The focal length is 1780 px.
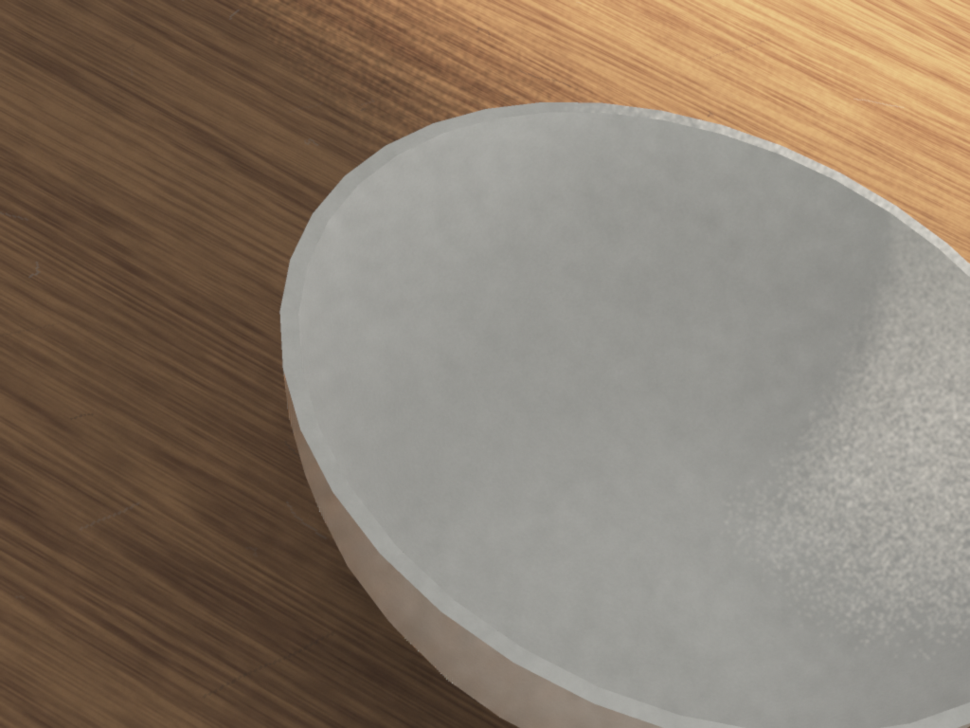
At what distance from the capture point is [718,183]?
35.4 centimetres

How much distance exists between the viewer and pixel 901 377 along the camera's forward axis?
0.347 m

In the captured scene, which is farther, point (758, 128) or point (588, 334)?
point (758, 128)

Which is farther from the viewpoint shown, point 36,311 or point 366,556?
point 36,311

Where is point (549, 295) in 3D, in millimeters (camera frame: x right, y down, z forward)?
(13, -14, 355)

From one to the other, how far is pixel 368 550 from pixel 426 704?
55 mm

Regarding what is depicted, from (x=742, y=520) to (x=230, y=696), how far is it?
109mm

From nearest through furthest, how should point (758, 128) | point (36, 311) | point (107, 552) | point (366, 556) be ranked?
point (366, 556) → point (107, 552) → point (36, 311) → point (758, 128)

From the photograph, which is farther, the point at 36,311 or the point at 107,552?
the point at 36,311

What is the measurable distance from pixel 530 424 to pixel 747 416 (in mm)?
45

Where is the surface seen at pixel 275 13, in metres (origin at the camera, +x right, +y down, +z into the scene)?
(-0.051, -0.085, 0.431)

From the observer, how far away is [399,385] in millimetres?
333

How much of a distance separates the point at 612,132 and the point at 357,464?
85mm

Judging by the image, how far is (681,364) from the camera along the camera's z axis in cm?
36.1

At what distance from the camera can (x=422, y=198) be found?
331mm

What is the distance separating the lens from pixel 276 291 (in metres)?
0.365

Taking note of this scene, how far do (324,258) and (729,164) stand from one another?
0.302ft

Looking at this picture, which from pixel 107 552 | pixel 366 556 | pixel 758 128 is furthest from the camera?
pixel 758 128

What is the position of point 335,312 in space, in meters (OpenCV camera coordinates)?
(-0.026, -0.009, 0.313)

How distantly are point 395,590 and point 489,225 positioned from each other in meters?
0.105

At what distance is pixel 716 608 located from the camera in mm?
330

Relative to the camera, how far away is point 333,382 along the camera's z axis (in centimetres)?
31.2

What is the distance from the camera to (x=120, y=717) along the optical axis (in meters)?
0.289
